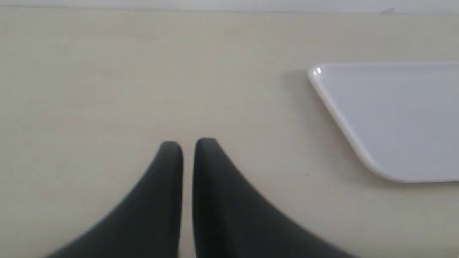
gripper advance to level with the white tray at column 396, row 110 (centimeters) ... 31.2
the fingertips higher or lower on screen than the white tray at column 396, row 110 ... lower
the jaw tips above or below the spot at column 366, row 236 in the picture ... above
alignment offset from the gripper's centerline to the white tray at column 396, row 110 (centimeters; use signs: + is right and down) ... [22.4, 11.9]
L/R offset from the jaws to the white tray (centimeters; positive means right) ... 22.4
